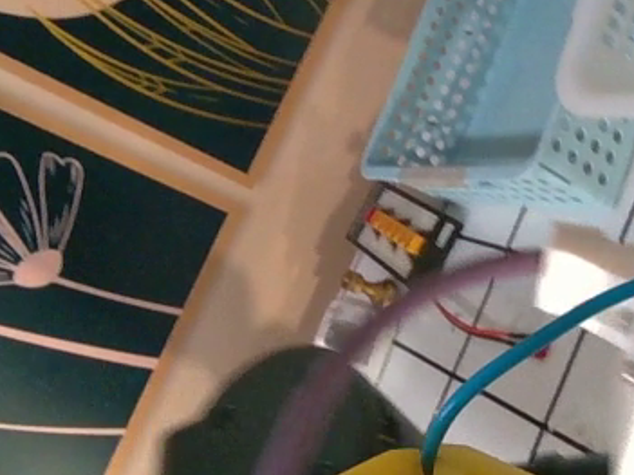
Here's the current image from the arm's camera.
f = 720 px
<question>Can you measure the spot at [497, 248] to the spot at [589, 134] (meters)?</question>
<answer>approximately 0.132m</answer>
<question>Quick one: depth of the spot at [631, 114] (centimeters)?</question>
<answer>approximately 32.0cm</answer>
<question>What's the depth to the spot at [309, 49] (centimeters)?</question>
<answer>approximately 73.2cm</answer>
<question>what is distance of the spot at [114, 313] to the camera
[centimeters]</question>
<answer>approximately 70.1cm</answer>
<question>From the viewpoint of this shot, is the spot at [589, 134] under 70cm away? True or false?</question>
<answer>true</answer>
